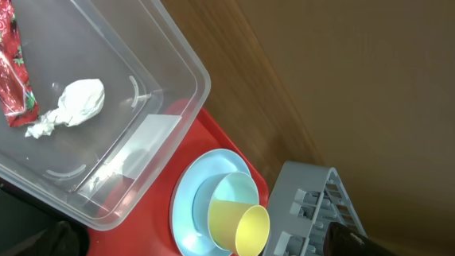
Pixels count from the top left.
Measured from the fingertips, the yellow cup at [238, 219] is 254 millimeters away.
The approach depth from the fingertips to the blue plate at [220, 161] is about 298 millimeters.
Compared with the fingertips, the blue plate at [220, 161] sits off to the side by 33 millimeters right.
